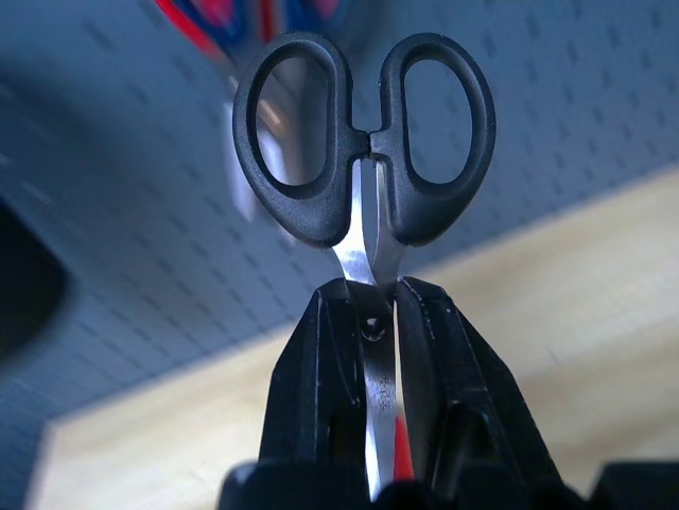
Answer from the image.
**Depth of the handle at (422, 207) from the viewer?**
9.0 cm or so.

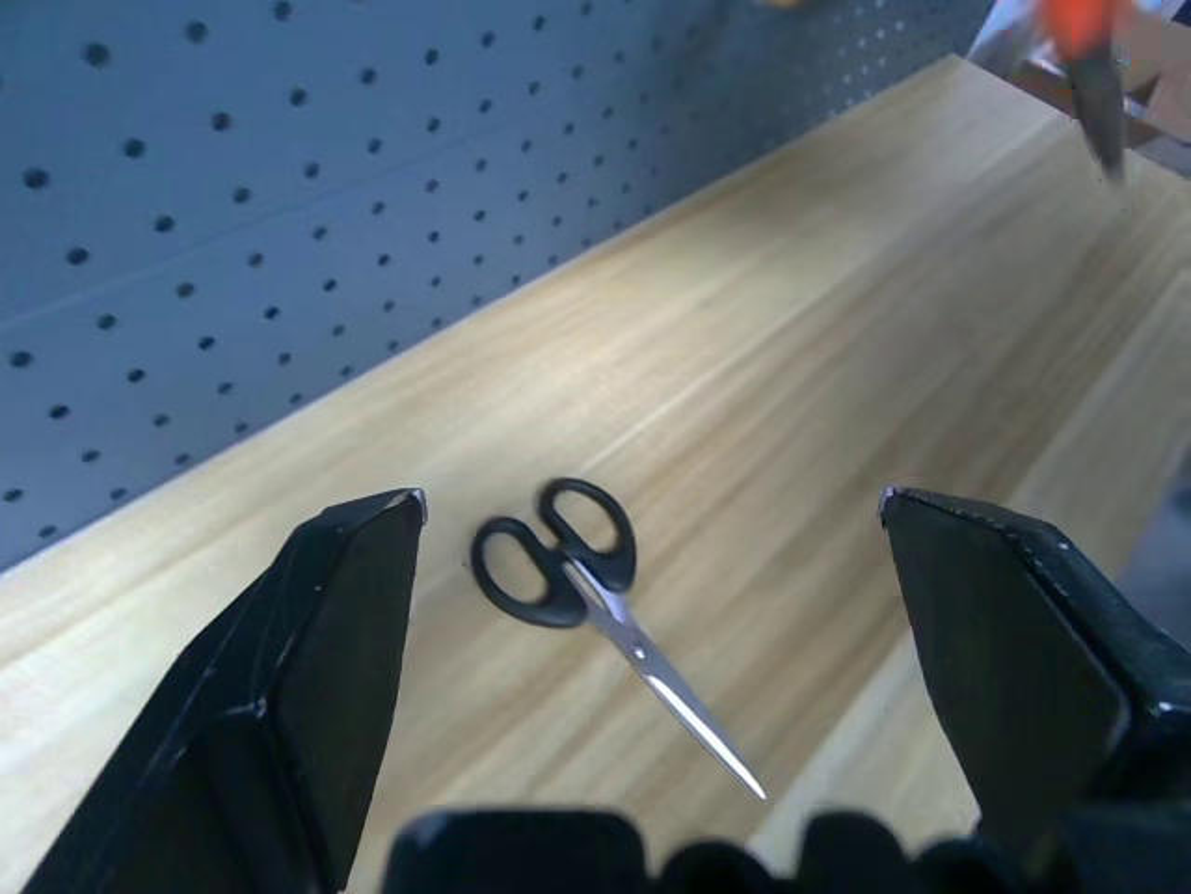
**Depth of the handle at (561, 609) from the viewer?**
27.2 cm or so.

